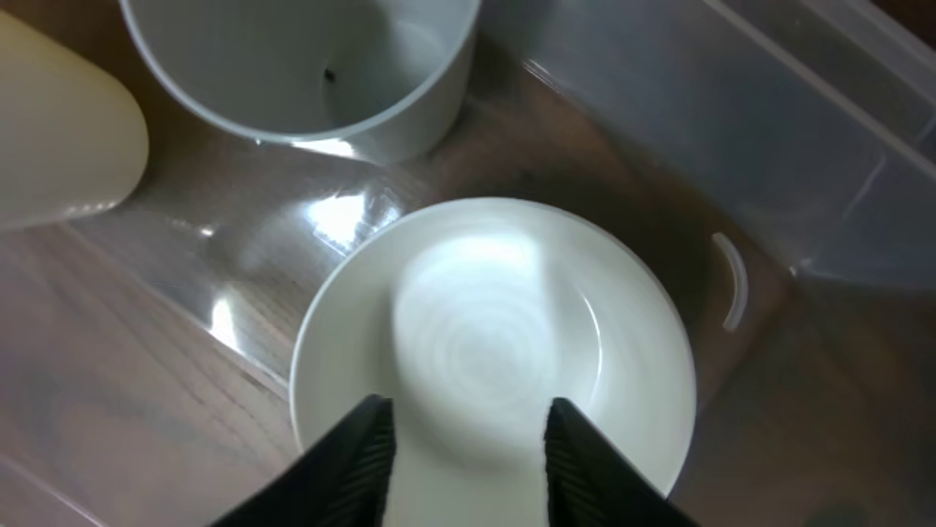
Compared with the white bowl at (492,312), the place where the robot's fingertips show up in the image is lower.
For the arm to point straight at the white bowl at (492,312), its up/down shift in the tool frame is 2.5 cm down.
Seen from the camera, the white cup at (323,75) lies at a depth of 18.3 cm.
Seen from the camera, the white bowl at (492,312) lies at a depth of 18.8 cm.
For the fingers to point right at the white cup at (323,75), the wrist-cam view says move up.
